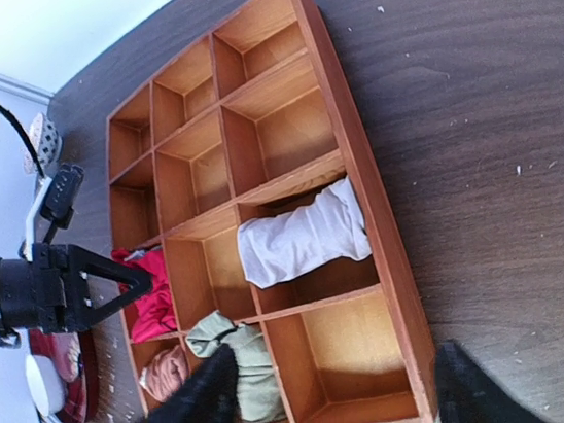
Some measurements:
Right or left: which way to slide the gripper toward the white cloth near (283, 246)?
left
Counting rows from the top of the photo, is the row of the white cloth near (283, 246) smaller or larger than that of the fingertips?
smaller
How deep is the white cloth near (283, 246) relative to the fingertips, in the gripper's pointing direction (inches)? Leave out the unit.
4.5
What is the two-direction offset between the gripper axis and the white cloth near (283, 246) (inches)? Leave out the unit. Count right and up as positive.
(-1.2, -1.4)
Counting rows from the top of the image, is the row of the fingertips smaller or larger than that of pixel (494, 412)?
smaller
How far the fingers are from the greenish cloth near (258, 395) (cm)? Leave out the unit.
17.4
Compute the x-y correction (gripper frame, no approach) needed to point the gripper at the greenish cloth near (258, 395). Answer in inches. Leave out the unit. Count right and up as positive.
(-2.1, -5.8)
